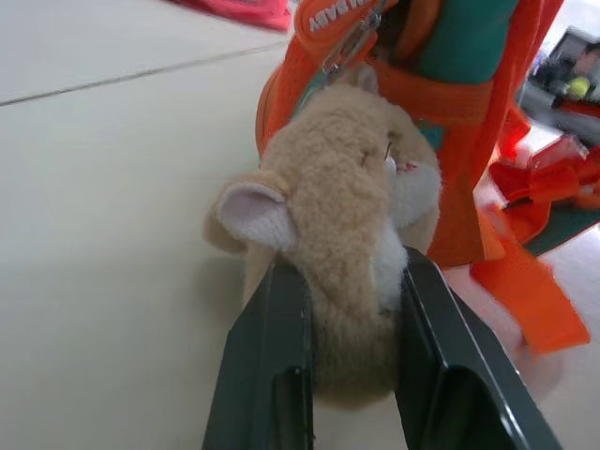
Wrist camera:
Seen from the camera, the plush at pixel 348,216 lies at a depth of 7 centimetres.
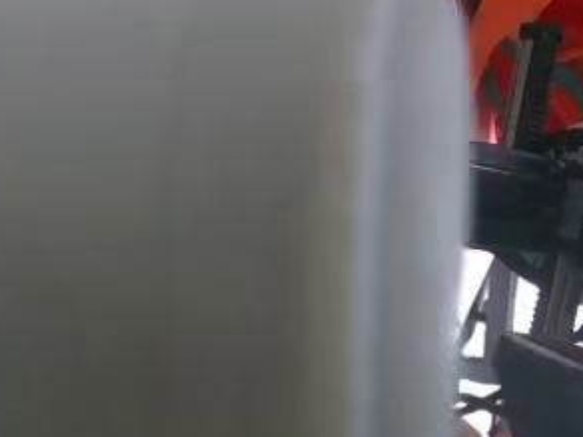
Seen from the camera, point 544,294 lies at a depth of 26 centimetres.
